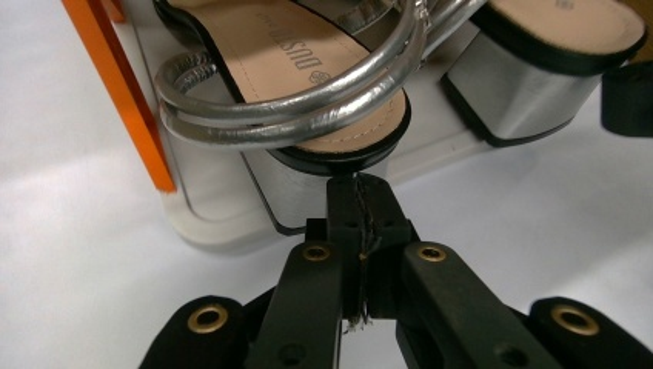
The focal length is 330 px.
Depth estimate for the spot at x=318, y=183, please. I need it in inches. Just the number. 3.7
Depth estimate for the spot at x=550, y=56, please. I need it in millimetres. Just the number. 126
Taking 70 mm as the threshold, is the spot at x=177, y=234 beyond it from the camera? Yes
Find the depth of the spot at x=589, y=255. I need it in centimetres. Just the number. 16.2
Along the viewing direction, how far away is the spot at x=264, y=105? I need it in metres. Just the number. 0.080
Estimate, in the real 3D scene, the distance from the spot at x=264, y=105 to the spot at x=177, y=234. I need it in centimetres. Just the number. 9.1
